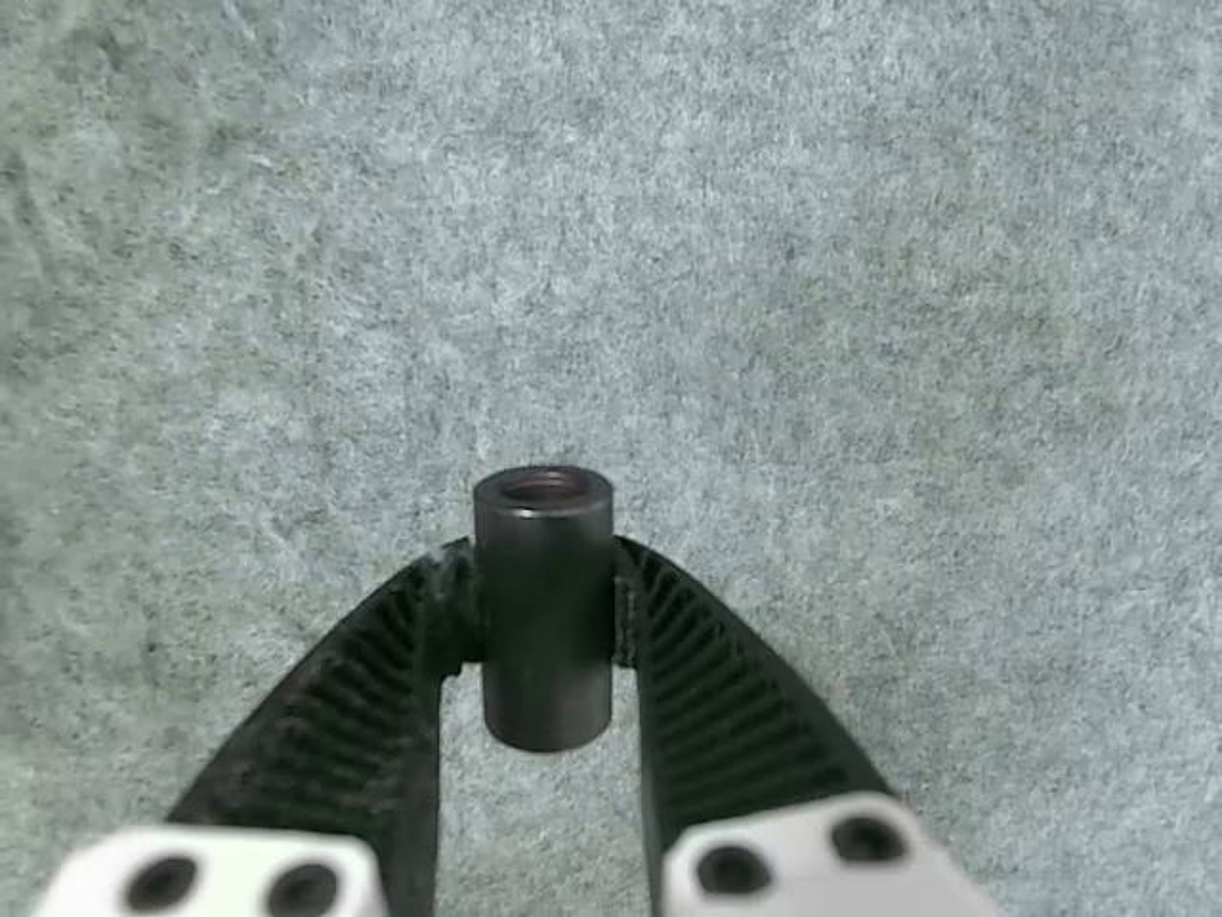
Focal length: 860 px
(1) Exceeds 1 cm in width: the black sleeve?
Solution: Yes
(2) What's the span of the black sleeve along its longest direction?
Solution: 4.4 cm
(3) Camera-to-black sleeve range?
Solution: 12.6 cm
